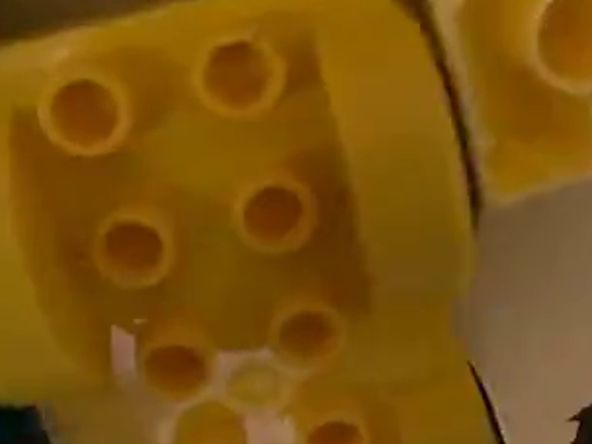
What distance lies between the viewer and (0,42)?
3.85 inches

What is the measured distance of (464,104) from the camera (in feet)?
0.275

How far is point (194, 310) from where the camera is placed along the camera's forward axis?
8.9cm

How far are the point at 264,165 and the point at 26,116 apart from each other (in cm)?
2.5

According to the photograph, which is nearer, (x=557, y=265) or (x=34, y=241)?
(x=34, y=241)

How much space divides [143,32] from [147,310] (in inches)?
1.24

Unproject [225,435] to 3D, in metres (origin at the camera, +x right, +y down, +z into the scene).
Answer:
(-0.009, 0.026, 0.094)

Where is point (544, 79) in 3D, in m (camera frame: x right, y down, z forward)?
(0.027, -0.016, 0.082)

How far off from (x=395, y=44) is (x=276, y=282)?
0.098 feet

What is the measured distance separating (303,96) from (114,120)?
0.020 metres

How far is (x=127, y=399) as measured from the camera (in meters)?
0.094

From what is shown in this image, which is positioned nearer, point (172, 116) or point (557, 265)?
point (172, 116)

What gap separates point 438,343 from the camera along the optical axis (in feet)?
0.304

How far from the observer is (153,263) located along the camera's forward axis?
0.086 meters

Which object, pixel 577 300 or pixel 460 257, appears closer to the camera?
pixel 460 257

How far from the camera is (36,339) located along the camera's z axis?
8.1 centimetres

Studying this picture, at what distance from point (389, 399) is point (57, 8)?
65 mm

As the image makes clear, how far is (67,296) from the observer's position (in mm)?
84

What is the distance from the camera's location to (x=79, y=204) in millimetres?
84

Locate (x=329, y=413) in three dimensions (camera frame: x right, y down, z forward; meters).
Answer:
(0.004, 0.023, 0.093)

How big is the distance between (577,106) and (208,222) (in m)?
0.044
